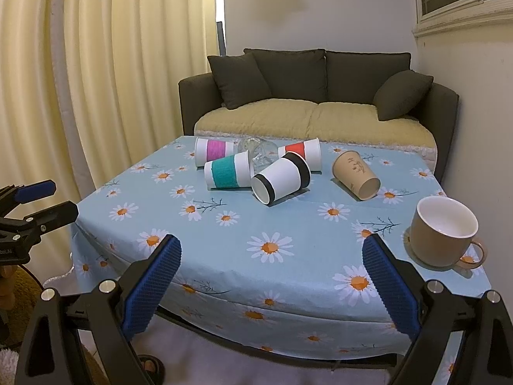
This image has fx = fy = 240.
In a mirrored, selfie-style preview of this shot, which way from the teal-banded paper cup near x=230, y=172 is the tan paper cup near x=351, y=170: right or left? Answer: left
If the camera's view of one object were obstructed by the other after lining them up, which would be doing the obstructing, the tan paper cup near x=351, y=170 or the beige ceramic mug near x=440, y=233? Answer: the beige ceramic mug
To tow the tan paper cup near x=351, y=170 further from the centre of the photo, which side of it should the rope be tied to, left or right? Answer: right
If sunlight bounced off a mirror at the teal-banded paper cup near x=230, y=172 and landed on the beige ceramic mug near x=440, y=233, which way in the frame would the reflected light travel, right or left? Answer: right
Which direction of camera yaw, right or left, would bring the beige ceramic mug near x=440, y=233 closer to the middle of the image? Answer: right
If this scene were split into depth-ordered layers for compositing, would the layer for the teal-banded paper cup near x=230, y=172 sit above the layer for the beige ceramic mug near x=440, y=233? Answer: no
